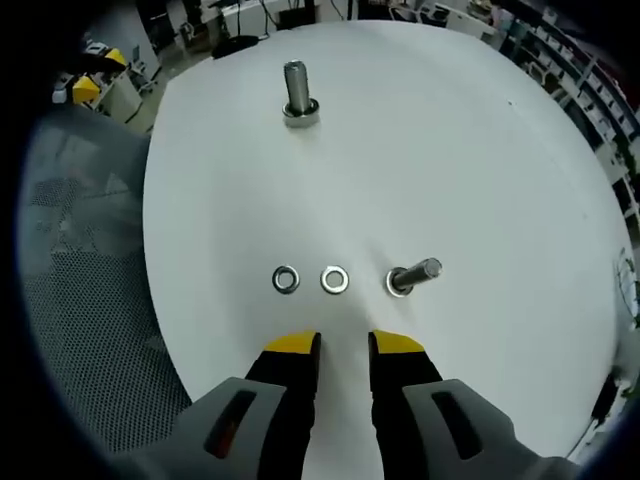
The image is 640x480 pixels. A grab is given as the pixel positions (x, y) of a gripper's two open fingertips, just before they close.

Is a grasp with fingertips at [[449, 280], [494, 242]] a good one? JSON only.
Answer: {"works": false, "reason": "misses"}

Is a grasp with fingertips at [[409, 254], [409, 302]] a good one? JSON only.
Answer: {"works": true}

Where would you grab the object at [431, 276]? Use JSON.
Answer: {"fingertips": [[405, 296], [414, 258]]}

